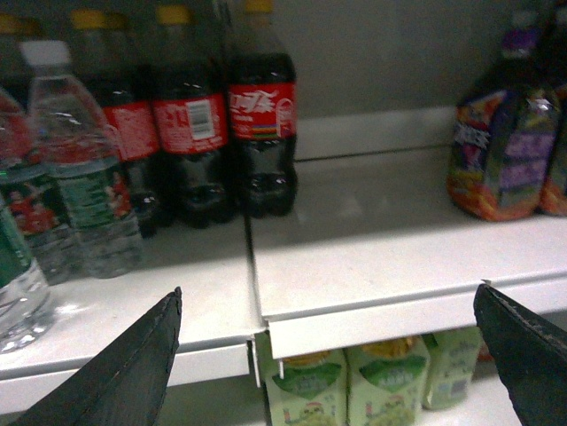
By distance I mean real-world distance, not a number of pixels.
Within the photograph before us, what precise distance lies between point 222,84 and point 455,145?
28.5 centimetres

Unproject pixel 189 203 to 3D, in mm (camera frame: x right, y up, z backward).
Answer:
(-123, 18, -430)

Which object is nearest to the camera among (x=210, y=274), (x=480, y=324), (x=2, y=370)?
(x=480, y=324)

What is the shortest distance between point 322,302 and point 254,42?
0.915 feet

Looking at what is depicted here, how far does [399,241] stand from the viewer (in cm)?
38.6

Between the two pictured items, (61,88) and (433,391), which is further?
(433,391)

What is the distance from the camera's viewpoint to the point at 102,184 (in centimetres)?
32.6

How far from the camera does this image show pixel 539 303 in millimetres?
324

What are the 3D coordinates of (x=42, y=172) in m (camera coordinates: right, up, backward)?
(-0.227, 0.042, -0.321)

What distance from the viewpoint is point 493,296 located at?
3.57 inches

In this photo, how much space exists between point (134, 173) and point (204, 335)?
0.204m

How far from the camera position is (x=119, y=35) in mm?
390

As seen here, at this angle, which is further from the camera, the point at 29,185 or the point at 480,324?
the point at 29,185

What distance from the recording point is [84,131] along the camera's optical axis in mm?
308

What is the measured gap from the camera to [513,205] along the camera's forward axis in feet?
1.306

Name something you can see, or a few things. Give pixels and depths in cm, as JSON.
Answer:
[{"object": "shelf", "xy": [372, 240], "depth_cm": 39.1}]

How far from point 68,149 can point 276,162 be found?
210 millimetres

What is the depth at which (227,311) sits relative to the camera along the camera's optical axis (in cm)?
32.1
